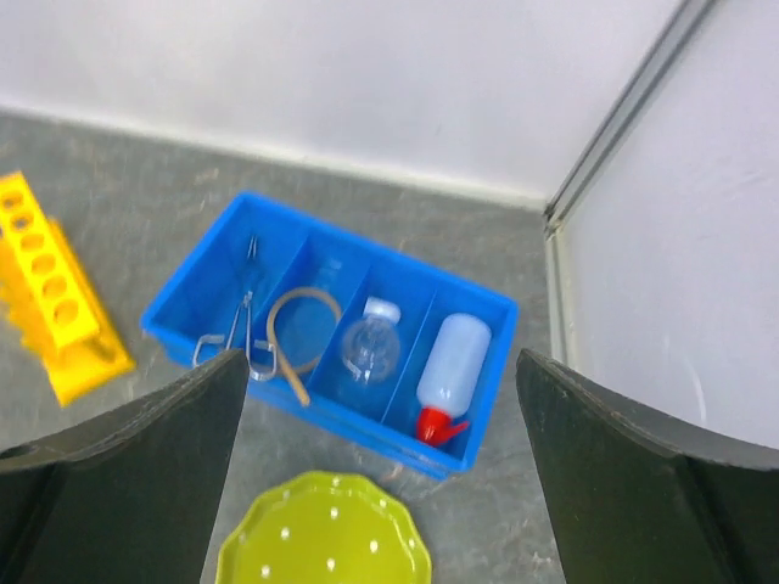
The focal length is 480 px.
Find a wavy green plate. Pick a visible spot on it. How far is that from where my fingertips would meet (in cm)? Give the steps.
Where the fingertips would meet: pixel (381, 359), depth: about 14.9 cm
Wavy green plate: pixel (325, 528), depth: about 45.7 cm
Forward = object depth - fingertip depth = 45.7 - 14.9 = 30.8 cm
Right of the fingertips: about -5.8 cm
Down from the fingertips: about 20.7 cm
Total distance = sqrt(forward^2 + right^2 + down^2) = sqrt(30.8^2 + (-5.8)^2 + 20.7^2) = 37.6 cm
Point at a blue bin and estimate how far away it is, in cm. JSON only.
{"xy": [301, 250], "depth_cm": 55.8}
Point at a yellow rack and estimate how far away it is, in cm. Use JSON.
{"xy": [61, 316], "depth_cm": 44.8}
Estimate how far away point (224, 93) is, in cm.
64.2
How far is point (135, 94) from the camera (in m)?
0.66
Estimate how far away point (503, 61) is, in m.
0.56
